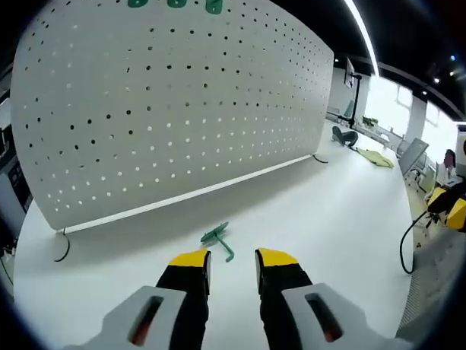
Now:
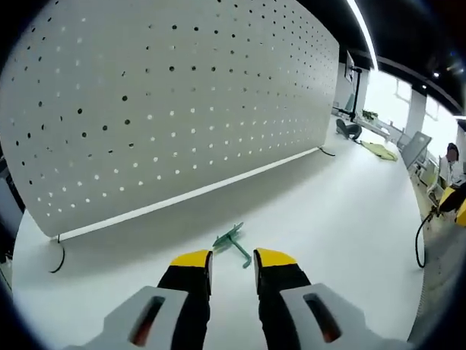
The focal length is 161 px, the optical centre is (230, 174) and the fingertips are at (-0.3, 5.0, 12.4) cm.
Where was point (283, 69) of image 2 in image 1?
[275, 80]
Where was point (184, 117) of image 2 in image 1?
[180, 128]
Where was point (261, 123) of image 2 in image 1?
[251, 133]
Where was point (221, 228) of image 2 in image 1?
[210, 226]
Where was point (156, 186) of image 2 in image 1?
[155, 187]
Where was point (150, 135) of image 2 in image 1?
[150, 144]
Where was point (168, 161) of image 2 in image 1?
[165, 166]
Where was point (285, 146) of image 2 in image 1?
[275, 154]
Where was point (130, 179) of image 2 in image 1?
[132, 181]
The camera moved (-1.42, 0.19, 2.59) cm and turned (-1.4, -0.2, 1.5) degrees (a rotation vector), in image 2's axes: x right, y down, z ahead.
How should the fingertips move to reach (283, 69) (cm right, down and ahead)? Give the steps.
Match in image 1: (275, 80)
Lens distortion: too large to triangulate
Depth by eye: about 22.1 cm
Right of the camera: about 9.0 cm
Down from the camera: about -18.0 cm
From the fingertips = (right, down, depth) - fingertips = (9.0, -18.0, 22.1) - (-0.3, 5.0, 12.4) = (9.3, -23.0, 9.7) cm
If I closed now, would that point be between the fingertips? no
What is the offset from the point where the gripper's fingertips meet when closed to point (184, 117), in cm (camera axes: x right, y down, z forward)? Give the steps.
Match in image 1: (180, 128)
Lens distortion: small
Corrected for the turn = (180, 128) rotated by (1.4, 0.2, -1.5) degrees = (179, 125)
Shift in y = 125 - 117 = 8 px, too small to triangulate
Depth by eye: about 17.4 cm
Right of the camera: about -5.3 cm
Down from the camera: about -6.7 cm
From the fingertips = (right, down, depth) - fingertips = (-5.3, -6.7, 17.4) - (-0.3, 5.0, 12.4) = (-5.0, -11.7, 5.0) cm
If I closed now, would that point be between the fingertips? no
